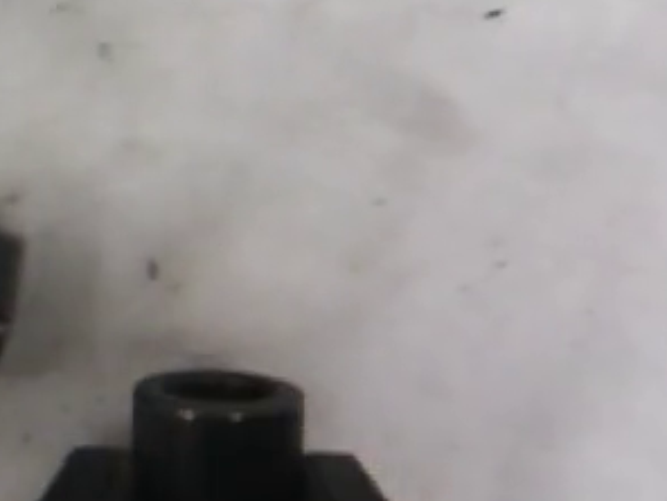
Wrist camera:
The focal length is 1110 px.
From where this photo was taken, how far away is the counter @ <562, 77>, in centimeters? 15.2 centimeters
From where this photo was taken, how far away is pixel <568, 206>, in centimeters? 15.4 centimeters
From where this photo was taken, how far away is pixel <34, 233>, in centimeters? 12.4 centimeters
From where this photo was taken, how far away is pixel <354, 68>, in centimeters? 13.9 centimeters
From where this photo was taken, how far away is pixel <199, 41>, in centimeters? 13.0 centimeters
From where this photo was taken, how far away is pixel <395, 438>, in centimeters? 14.6 centimeters
